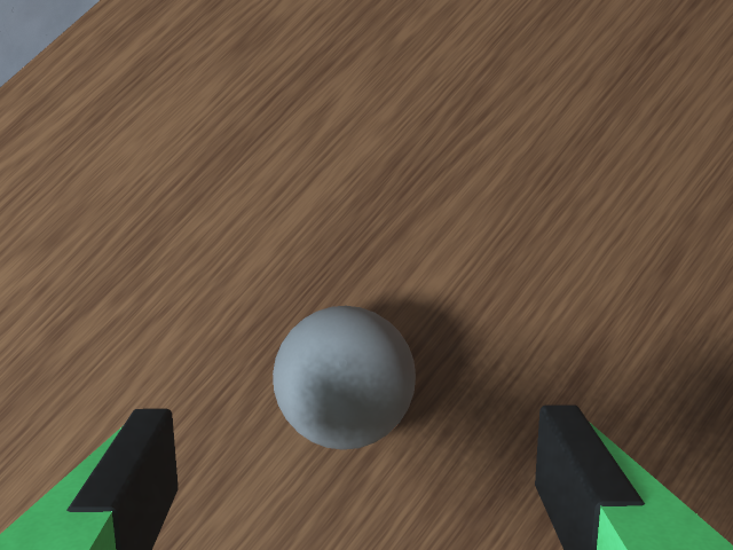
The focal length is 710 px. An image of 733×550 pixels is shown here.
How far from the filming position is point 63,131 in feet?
0.804

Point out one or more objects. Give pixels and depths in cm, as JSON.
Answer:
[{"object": "ball", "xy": [344, 377], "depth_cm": 18.0}]

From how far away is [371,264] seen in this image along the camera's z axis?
231 mm

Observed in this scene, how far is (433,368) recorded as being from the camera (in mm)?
221

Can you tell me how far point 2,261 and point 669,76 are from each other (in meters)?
0.237

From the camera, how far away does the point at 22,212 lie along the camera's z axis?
23.5cm

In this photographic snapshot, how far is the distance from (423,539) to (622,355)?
8.3 cm

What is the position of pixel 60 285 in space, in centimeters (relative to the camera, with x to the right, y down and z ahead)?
(-9.8, 0.4, 22.8)

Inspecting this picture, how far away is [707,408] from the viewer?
0.714 ft

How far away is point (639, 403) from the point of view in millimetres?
218

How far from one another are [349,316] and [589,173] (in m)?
0.106

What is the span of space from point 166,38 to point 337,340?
0.465 ft

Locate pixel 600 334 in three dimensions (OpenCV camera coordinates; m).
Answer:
(0.074, 0.019, 0.225)

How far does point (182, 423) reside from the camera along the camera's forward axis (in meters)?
0.215

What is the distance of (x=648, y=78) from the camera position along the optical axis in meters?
0.254
